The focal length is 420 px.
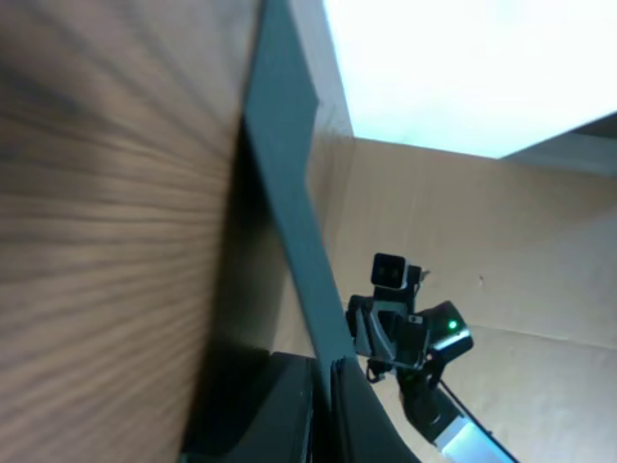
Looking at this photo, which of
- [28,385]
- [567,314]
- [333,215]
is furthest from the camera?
[567,314]

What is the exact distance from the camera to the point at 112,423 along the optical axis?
0.14m

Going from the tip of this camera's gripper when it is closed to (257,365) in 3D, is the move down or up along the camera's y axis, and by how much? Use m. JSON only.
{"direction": "down", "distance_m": 0.076}

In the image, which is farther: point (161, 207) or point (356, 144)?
point (356, 144)

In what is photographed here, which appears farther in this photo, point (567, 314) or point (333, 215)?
point (567, 314)

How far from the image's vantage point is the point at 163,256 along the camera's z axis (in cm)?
14.9

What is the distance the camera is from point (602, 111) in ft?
1.75

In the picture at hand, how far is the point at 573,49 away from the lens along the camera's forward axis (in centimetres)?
37.8

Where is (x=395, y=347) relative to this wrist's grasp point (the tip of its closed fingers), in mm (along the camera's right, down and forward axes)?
(95, 97, 371)

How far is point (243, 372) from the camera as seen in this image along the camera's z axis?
11.85 inches

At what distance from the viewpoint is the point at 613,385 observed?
0.98 metres

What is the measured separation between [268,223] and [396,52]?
0.28 m

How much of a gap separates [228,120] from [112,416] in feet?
0.40

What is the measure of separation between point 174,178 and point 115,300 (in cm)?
4.6

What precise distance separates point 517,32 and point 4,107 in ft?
1.34

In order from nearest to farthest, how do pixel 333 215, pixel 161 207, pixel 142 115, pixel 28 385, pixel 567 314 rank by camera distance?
pixel 28 385
pixel 142 115
pixel 161 207
pixel 333 215
pixel 567 314

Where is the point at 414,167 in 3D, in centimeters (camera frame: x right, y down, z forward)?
(26.7, -16.0, 104.0)

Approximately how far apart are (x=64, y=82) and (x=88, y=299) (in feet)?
0.18

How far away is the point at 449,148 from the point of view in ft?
3.25

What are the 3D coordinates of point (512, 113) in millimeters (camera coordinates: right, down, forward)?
(312, -180, 625)

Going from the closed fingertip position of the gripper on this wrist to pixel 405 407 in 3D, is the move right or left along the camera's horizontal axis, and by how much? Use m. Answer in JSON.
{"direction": "right", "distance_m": 0.120}

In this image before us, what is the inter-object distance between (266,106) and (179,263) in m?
0.11

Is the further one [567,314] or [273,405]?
[567,314]

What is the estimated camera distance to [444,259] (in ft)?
3.39

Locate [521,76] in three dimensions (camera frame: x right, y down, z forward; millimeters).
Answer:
(244, -178, 467)

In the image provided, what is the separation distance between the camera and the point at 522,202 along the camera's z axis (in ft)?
3.28

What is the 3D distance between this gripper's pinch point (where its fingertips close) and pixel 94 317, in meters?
0.07
